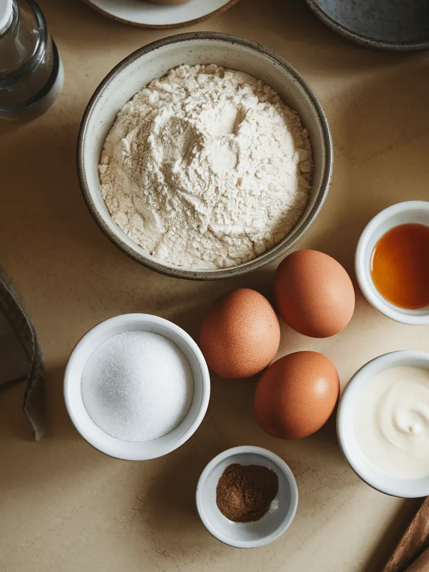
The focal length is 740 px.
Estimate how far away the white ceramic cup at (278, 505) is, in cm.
42.2
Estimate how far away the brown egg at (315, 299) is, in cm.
40.6
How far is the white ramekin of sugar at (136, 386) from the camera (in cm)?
39.9
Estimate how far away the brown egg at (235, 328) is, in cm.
40.5
